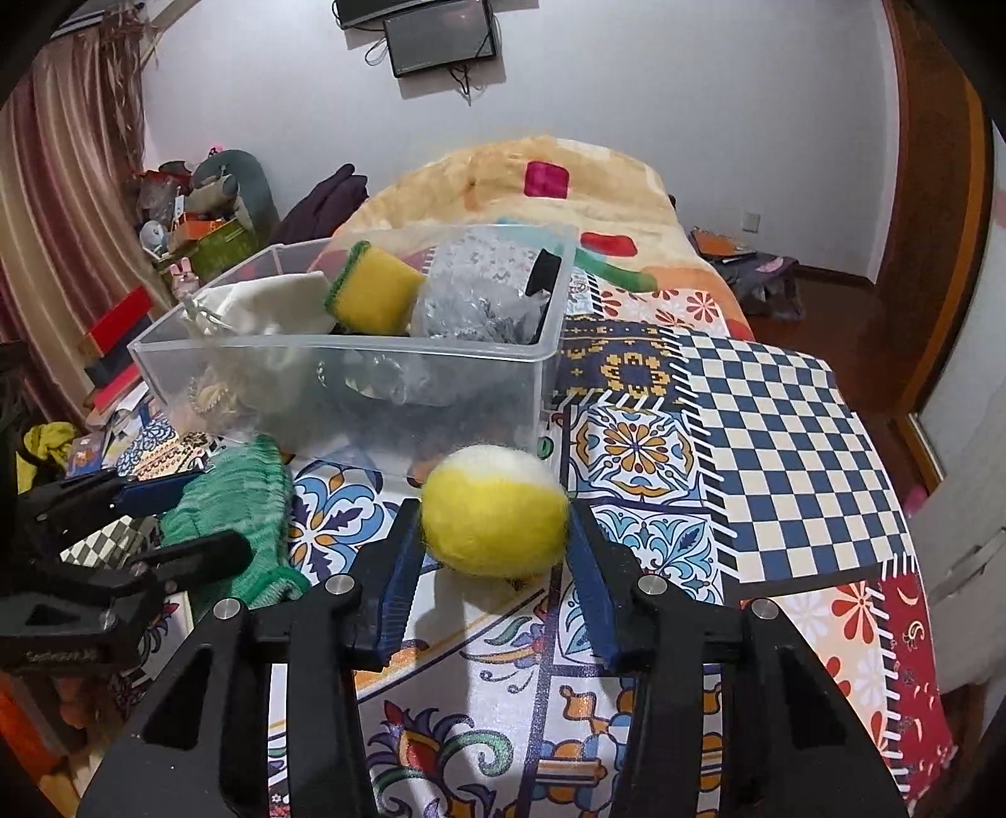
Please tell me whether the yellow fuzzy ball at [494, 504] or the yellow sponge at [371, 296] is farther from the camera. The yellow sponge
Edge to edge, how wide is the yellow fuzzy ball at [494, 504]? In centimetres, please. 4.2 centimetres
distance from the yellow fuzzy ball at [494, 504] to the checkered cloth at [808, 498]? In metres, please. 0.160 metres
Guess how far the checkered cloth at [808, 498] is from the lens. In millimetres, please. 140 millimetres
